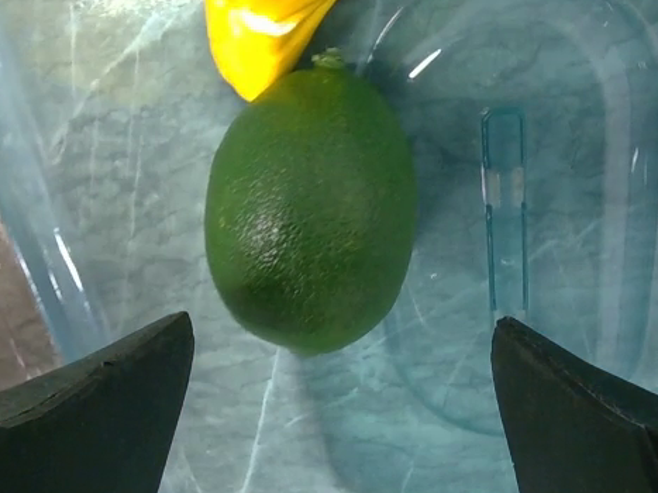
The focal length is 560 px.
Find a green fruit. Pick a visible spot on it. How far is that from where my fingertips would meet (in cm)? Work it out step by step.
Where the fingertips would meet: at (337, 329), depth ≈ 14.9 cm
Green fruit: at (313, 196), depth ≈ 14.7 cm
Ahead = object depth - fingertip depth = 14.7 - 14.9 = -0.2 cm
Right of the fingertips ≈ -0.6 cm
Down from the fingertips ≈ -3.5 cm
Total distance = sqrt(ahead^2 + right^2 + down^2) = sqrt((-0.2)^2 + (-0.6)^2 + (-3.5)^2) = 3.6 cm
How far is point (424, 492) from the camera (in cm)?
26.6
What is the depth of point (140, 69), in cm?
20.0
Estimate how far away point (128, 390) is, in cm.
11.1
